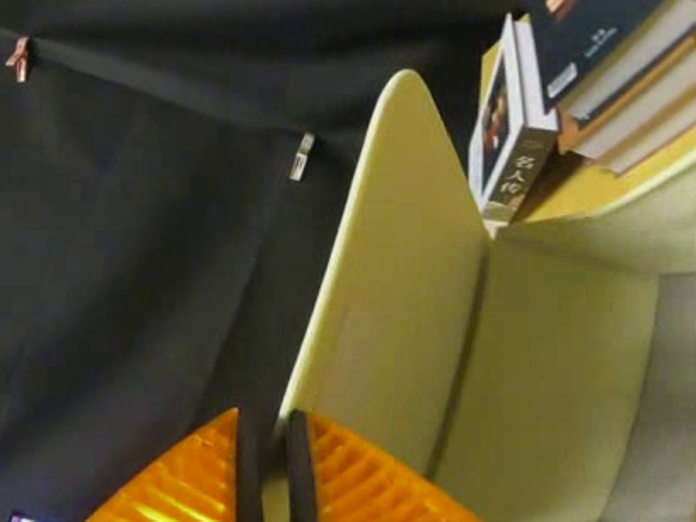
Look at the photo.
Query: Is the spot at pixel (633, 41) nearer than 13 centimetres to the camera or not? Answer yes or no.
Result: no
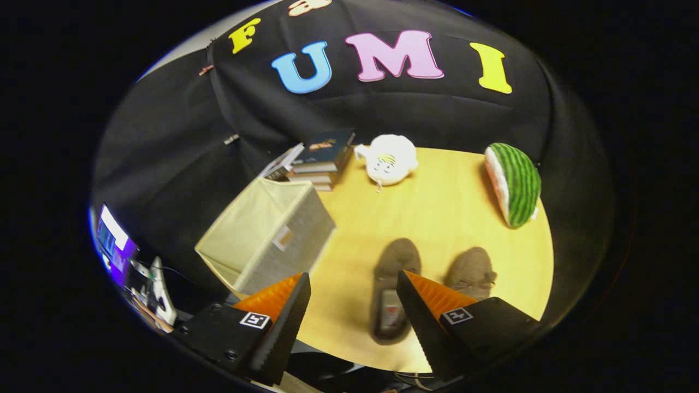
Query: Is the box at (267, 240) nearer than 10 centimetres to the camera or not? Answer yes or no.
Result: no
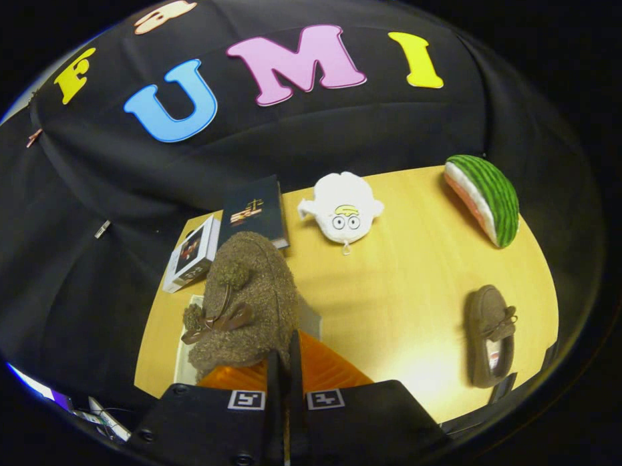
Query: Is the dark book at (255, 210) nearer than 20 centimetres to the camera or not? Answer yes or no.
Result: no
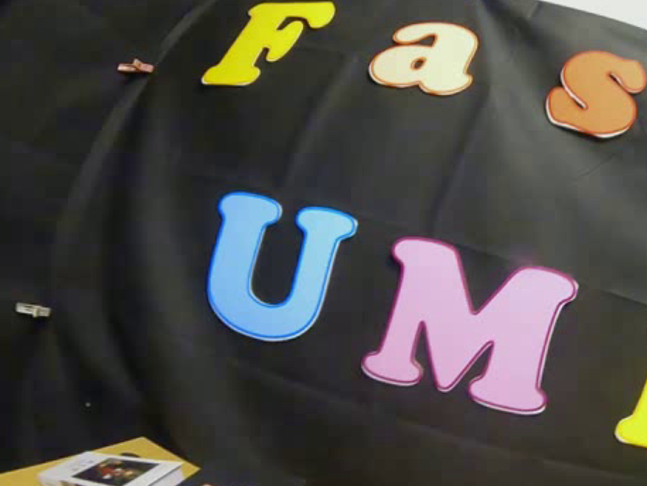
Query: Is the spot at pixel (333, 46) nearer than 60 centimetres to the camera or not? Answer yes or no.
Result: no
